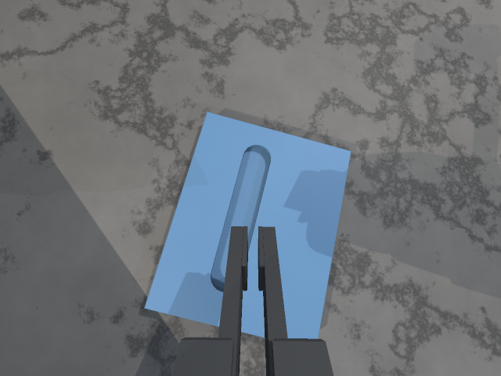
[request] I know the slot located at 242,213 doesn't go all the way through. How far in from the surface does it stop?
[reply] approx. 0.7 cm
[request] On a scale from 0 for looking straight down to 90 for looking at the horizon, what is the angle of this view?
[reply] approx. 10°
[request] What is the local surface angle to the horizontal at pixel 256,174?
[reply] approx. 0°
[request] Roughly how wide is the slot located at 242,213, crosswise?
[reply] approx. 2.5 cm
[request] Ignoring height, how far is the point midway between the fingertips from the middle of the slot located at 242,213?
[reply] approx. 1.6 cm
